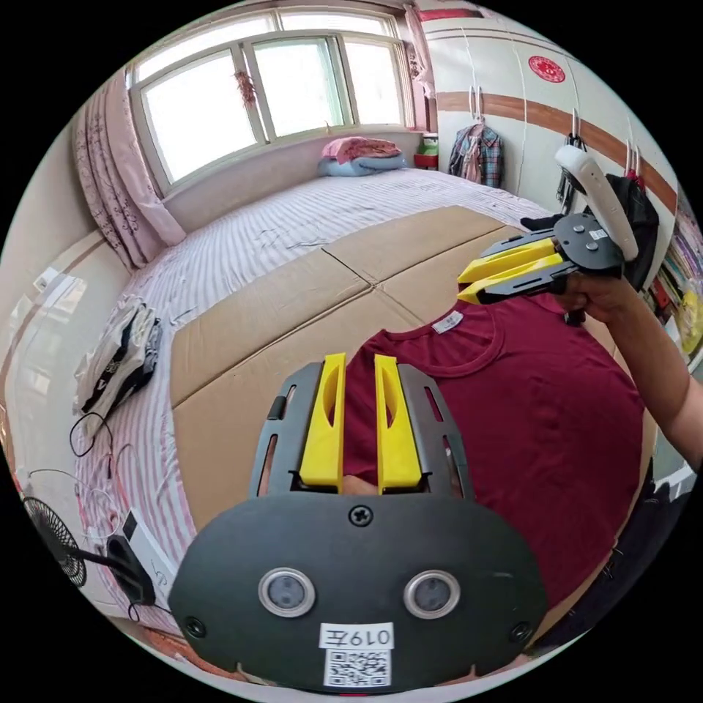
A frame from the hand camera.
Operator: If I'm looking through this camera, how far away is point (190, 274)? Answer in cm.
Robot: I'd estimate 84.4 cm.
Operator: distance from camera to point (472, 415)? Answer in cm.
Robot: About 28.8 cm from the camera.
Operator: how far point (479, 371) from point (200, 296)
Answer in cm.
Robot: 96.6 cm or so.
Operator: I need to know which is nearer the camera, point (479, 371) or point (200, 296).
Robot: Point (479, 371) is the nearer one.
Operator: Give the depth of point (365, 365) relative to the camera. Answer in cm.
Robot: It's 37.2 cm away.
Operator: Can you tell how far point (527, 315) is from the camera? Answer in cm.
Robot: Roughly 37.2 cm.
Operator: How far back from the lens is point (463, 406)? Answer in cm.
Robot: Around 30.0 cm.
